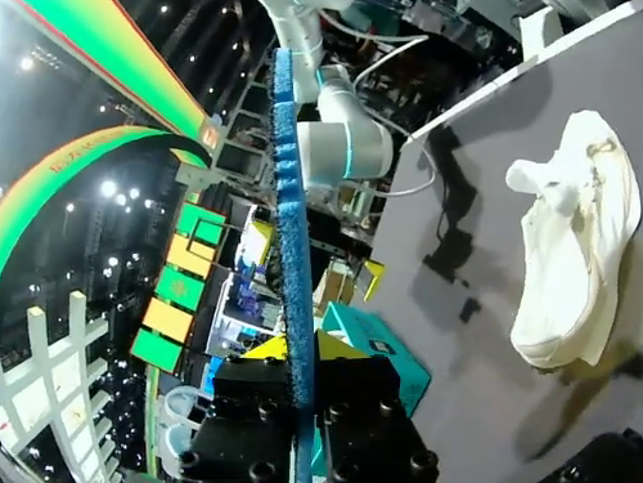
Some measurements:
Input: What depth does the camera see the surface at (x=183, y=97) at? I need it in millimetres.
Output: 4260
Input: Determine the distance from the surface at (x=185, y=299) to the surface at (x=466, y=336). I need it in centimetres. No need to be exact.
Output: 691
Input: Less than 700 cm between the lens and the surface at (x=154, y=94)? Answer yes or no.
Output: Yes
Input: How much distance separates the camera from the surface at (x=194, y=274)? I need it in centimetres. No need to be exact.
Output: 615
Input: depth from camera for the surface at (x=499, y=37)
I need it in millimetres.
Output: 1251
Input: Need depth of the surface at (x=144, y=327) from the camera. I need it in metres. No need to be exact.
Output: 5.83
